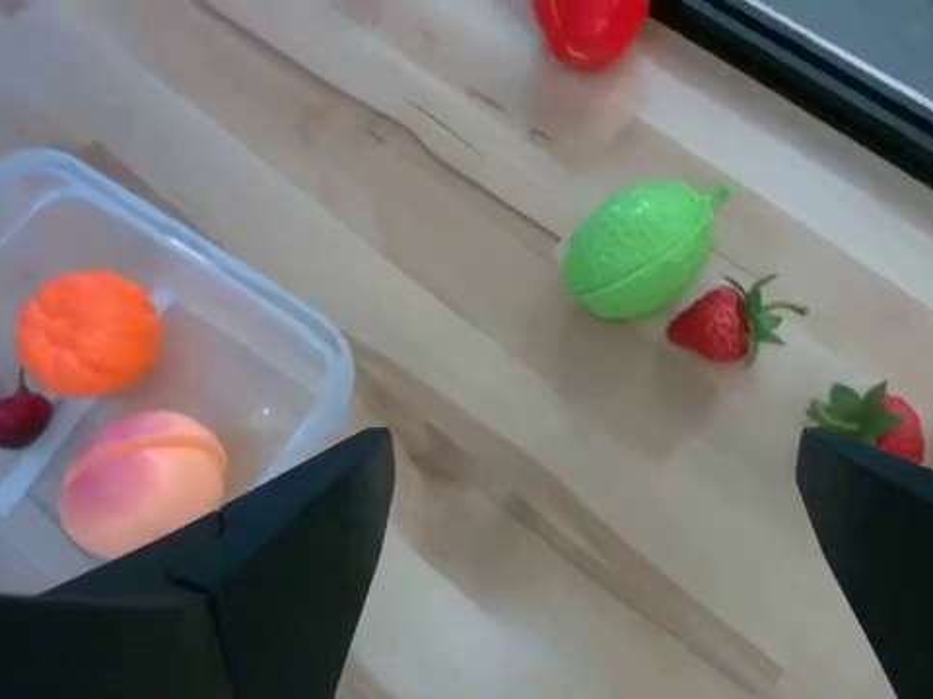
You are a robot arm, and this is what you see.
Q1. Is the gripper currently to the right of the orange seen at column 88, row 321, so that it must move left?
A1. Yep

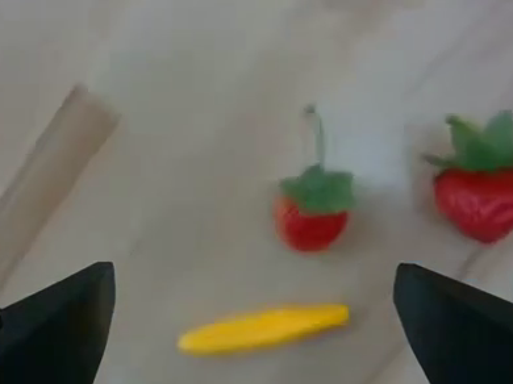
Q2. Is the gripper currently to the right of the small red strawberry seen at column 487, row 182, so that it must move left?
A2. Nope

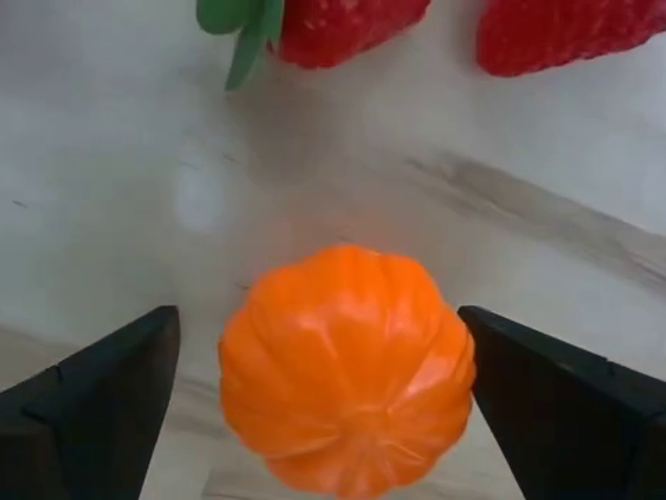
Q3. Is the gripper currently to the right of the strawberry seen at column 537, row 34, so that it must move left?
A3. Nope

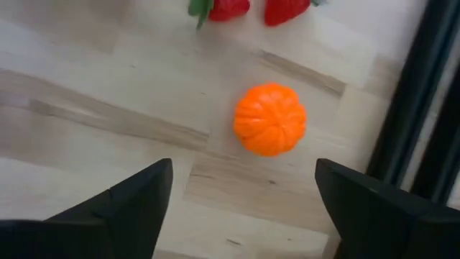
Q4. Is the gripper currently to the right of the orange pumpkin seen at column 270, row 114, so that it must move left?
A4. Nope

